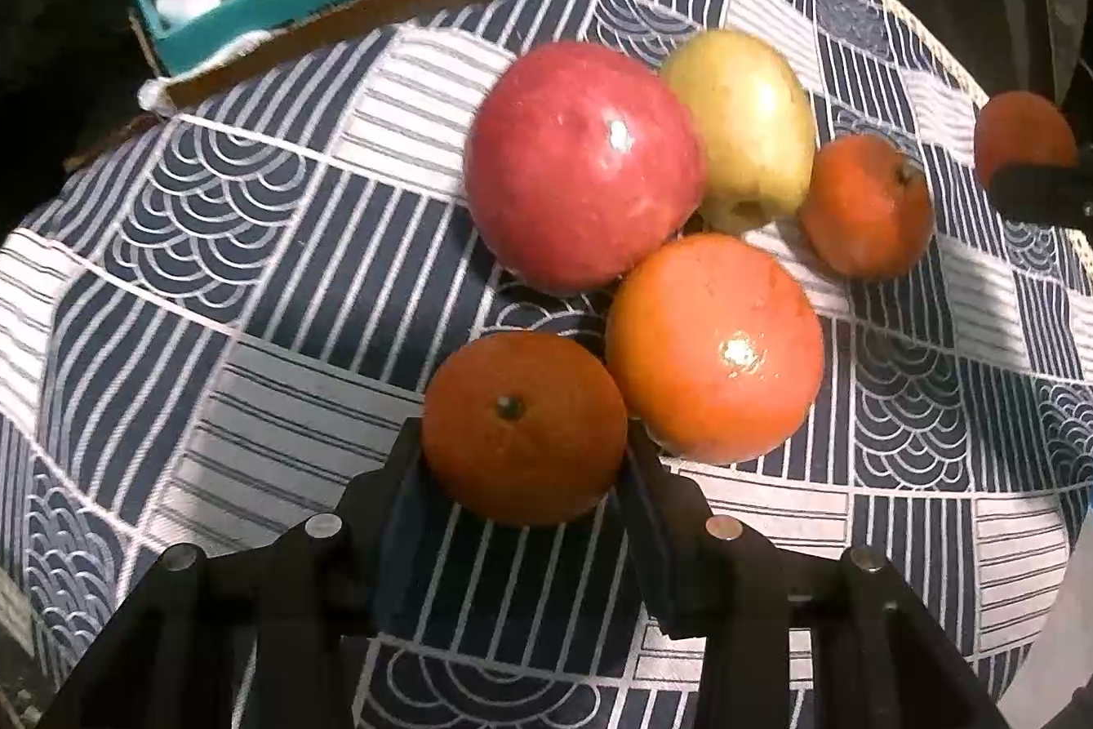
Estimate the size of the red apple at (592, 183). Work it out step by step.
True span ≈ 6.0 cm
Endpoints: (495, 86), (656, 247)
Apparent span = √((656 - 495)² + (247 - 86)²) = 228 px
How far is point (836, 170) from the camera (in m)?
0.161
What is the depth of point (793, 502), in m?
0.144
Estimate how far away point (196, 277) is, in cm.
14.7
